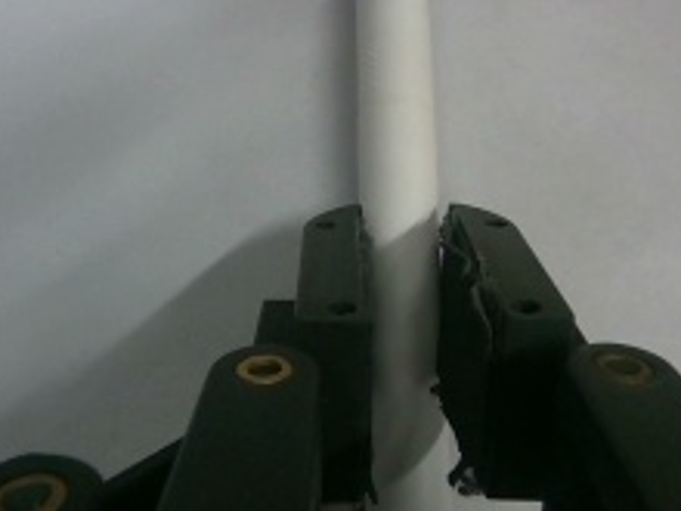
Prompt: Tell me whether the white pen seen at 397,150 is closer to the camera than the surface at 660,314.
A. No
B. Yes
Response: B

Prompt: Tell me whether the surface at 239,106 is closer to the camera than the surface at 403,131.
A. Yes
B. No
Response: B

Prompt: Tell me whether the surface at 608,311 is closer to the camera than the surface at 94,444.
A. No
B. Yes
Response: A

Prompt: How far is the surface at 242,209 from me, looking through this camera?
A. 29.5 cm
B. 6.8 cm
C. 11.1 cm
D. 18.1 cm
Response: C

